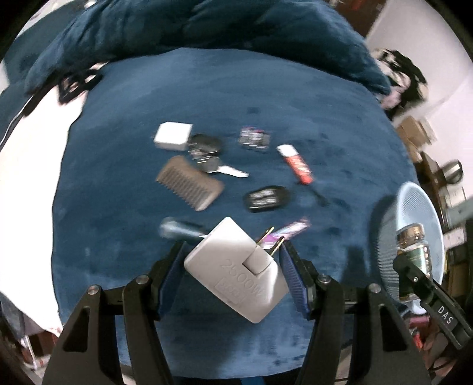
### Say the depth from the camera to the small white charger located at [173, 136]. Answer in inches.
The estimated depth of the small white charger located at [173, 136] from the camera is 10.3 inches.

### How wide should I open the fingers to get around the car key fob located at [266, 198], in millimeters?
From the image, the width of the car key fob located at [266, 198] is estimated at 33 millimeters.

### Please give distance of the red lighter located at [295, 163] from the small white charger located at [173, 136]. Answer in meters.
As the crow flies, the red lighter located at [295, 163] to the small white charger located at [173, 136] is 0.201 meters.

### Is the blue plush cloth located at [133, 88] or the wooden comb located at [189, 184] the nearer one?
Measured from the camera, the closer of the blue plush cloth located at [133, 88] and the wooden comb located at [189, 184] is the wooden comb.

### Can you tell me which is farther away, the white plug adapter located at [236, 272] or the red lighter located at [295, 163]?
As for the white plug adapter located at [236, 272] and the red lighter located at [295, 163], the farther away is the red lighter.

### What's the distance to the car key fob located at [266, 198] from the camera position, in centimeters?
The car key fob located at [266, 198] appears at a camera distance of 25.4 centimeters.

